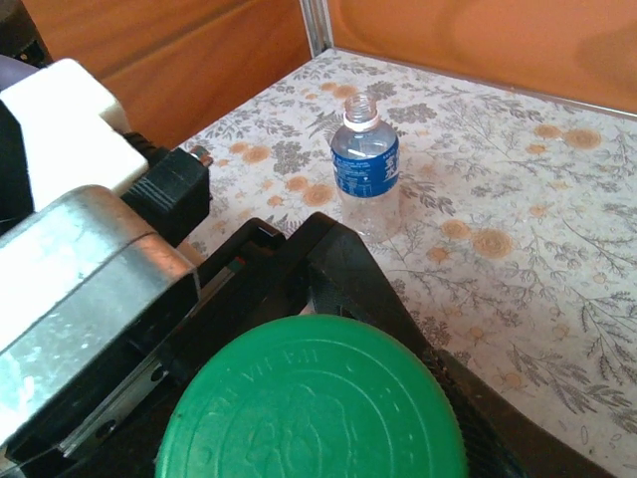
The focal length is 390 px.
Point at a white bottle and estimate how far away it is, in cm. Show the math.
Position in the image: (365, 141)
Opposite edges: (335, 168), (399, 167)
Span in the image = √((399 - 335)² + (168 - 167)²) = 64 px
Real span ≈ 5.9 cm
Distance = focal length · real span / span in the image = 390 · 5.9 / 64 = 36.0 cm
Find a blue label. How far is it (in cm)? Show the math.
Position in the image: (363, 178)
Opposite edges: (336, 177), (397, 165)
Span in the image = √((397 - 336)² + (177 - 165)²) = 62 px
Real span ≈ 5.8 cm
Distance = focal length · real span / span in the image = 390 · 5.8 / 62 = 36.5 cm
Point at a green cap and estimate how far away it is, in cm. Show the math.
Position in the image: (313, 395)
Opposite edges: (182, 396), (445, 396)
Span in the image = 445 - 182 = 263 px
Real span ≈ 4.3 cm
Distance = focal length · real span / span in the image = 390 · 4.3 / 263 = 6.4 cm
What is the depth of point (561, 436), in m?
0.275
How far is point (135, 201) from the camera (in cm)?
7.1
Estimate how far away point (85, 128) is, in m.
0.074
